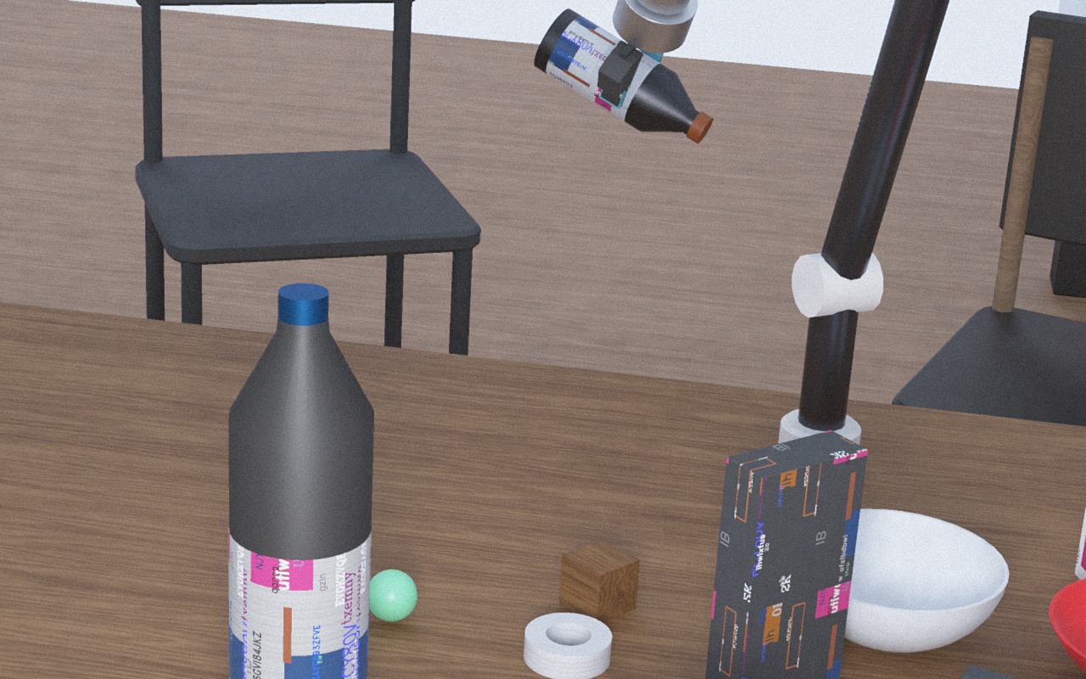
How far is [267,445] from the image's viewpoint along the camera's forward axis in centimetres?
119.9

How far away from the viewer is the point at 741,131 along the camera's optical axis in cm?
513.4

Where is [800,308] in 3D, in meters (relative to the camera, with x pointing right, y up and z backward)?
(0.218, 0.026, -1.724)

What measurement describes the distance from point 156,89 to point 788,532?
74.41 inches

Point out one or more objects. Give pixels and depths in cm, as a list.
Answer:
- bottle (300, 504): 121.0 cm
- ball (392, 595): 145.2 cm

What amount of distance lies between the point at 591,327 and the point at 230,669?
2.540m

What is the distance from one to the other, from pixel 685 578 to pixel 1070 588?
286 mm

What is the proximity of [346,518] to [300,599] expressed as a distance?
58 millimetres

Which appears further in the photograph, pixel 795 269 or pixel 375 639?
pixel 795 269

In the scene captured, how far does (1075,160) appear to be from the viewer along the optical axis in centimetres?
255.4

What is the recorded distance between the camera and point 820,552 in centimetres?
137.2

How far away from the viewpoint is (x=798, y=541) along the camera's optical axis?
135.5cm

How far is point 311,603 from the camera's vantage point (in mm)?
1236

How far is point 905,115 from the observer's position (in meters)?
1.605

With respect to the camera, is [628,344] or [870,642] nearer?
[870,642]

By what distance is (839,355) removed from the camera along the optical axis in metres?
1.724

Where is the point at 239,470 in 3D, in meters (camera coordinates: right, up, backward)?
(-0.182, -0.079, -1.219)

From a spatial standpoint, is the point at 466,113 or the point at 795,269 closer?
the point at 795,269
